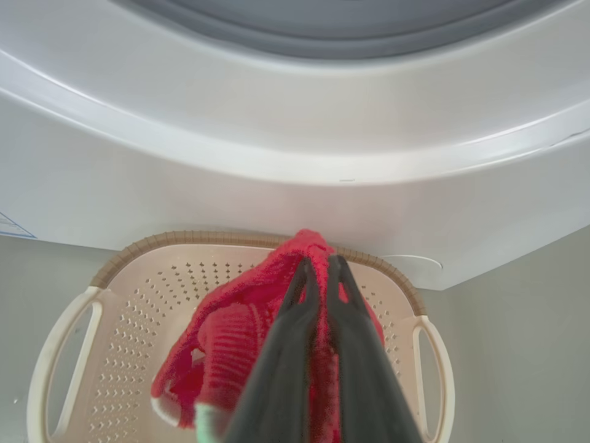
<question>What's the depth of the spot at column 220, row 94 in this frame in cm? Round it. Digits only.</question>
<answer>19</answer>
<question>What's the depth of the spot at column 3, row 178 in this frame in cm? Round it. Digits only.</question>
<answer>25</answer>
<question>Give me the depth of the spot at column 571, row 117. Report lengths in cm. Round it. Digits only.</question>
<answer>16</answer>
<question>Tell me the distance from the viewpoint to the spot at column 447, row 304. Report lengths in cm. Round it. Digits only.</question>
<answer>48</answer>
